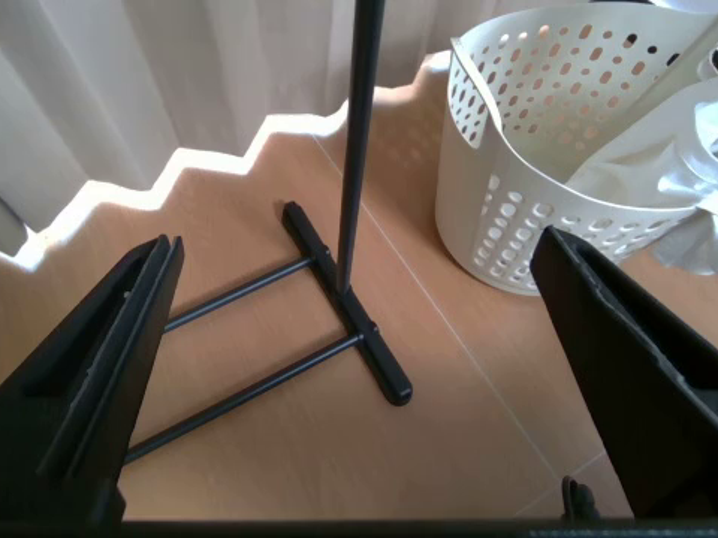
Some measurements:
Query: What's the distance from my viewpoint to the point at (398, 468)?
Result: Roughly 73.6 cm.
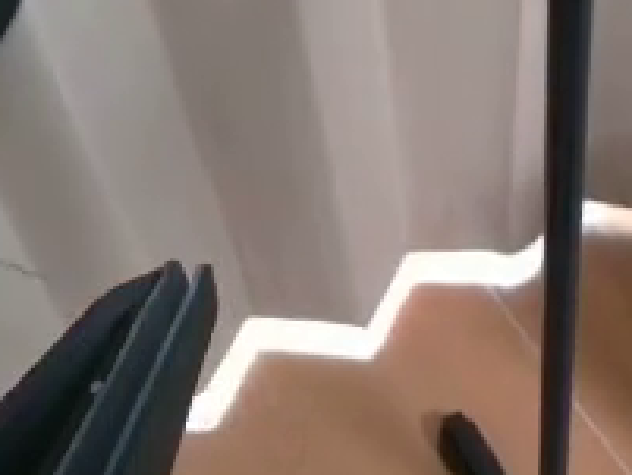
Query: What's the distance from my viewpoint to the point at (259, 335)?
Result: Roughly 117.8 cm.
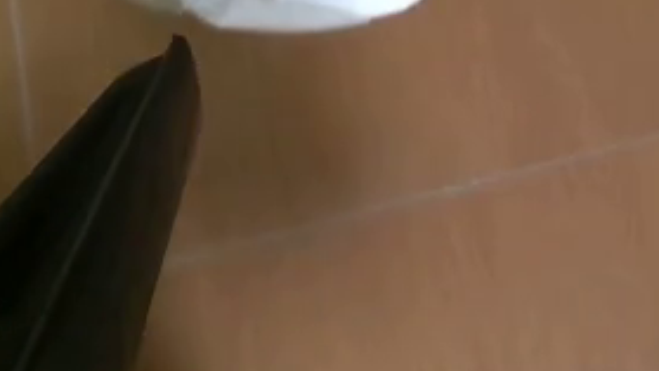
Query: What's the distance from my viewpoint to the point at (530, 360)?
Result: Roughly 71.7 cm.
